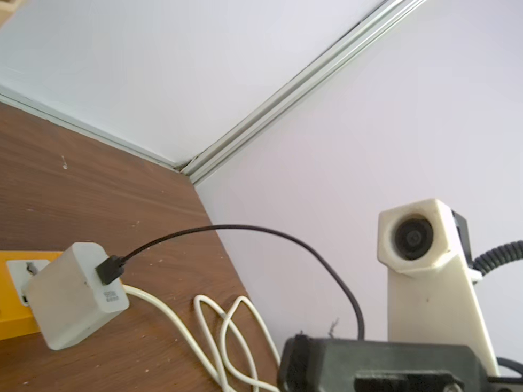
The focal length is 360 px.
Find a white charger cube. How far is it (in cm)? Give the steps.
Position in the image: (73, 304)
Endpoints: (51, 262), (98, 329)
Size in the image = √((98 − 51)² + (329 − 262)²) = 82 px
True size ≈ 5.2 cm
Depth = focal length × true size / size in the image = 360 × 5.2 / 82 = 22.8 cm
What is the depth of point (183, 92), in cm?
53.5
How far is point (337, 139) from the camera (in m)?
0.620
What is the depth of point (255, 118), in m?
0.660
